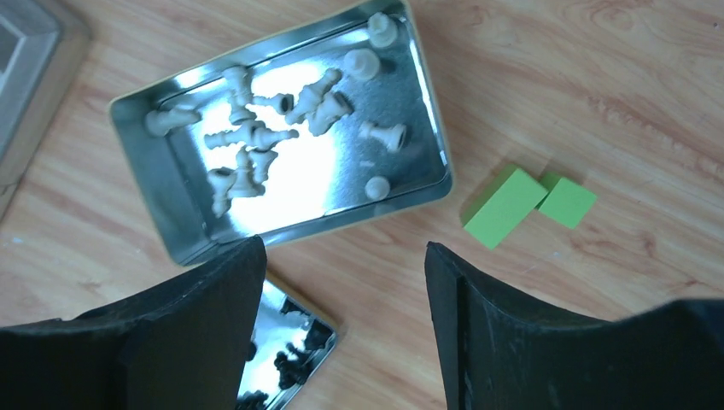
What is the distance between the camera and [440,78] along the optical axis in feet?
0.772

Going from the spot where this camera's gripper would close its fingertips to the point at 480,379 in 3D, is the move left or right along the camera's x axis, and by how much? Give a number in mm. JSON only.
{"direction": "right", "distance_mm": 33}

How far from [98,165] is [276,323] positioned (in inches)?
7.38

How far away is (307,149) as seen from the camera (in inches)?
10.16

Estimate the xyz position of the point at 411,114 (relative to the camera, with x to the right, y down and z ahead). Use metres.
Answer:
(0.035, -0.059, 0.242)

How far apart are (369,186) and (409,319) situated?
0.108 metres

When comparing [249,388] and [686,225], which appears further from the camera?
[249,388]

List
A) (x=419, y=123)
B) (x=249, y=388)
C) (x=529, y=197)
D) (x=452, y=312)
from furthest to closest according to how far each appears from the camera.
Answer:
1. (x=249, y=388)
2. (x=419, y=123)
3. (x=529, y=197)
4. (x=452, y=312)

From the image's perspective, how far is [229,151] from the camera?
0.265 metres

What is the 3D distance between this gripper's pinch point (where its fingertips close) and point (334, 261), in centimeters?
13.1

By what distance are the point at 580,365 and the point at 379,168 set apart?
0.689 feet

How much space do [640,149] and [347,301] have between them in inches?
8.79

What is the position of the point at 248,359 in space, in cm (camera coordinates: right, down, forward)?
(-9.1, 13.0, 30.3)

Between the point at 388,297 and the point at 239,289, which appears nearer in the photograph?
the point at 239,289

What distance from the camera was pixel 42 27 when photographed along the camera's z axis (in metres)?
0.240

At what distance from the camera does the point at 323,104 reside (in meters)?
0.239

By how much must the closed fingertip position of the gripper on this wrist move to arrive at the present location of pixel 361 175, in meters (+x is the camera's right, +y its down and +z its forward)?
(0.008, -0.037, 0.108)

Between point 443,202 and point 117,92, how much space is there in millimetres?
251

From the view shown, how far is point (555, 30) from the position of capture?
220 mm

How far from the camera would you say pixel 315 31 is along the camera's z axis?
23.1 centimetres

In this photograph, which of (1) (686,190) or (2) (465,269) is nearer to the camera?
(2) (465,269)

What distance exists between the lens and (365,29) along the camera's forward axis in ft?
0.757

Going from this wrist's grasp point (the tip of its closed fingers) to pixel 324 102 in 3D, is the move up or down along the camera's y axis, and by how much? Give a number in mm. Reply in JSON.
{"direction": "up", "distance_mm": 83}

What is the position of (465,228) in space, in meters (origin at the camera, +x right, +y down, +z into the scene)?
(0.068, 0.016, 0.233)

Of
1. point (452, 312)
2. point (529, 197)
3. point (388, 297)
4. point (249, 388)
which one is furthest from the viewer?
point (249, 388)

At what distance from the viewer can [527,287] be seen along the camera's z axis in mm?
261

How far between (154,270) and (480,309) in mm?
296
